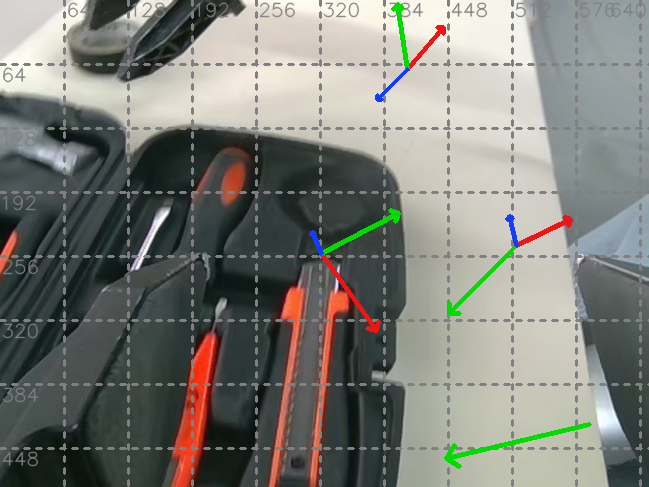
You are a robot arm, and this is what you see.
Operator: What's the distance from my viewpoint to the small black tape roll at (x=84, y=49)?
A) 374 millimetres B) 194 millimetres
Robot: A) 374 millimetres
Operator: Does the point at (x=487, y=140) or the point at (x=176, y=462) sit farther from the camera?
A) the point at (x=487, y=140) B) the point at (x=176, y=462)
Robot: A) the point at (x=487, y=140)
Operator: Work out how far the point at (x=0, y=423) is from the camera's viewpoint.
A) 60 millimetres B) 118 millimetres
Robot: A) 60 millimetres
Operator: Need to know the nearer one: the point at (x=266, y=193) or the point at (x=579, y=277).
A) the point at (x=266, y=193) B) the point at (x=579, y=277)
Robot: B) the point at (x=579, y=277)
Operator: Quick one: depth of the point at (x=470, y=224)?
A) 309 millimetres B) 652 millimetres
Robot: A) 309 millimetres
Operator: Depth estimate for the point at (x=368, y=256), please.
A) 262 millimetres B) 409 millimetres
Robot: A) 262 millimetres
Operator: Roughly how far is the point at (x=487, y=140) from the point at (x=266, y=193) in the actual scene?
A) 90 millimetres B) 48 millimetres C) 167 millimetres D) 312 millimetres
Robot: C) 167 millimetres
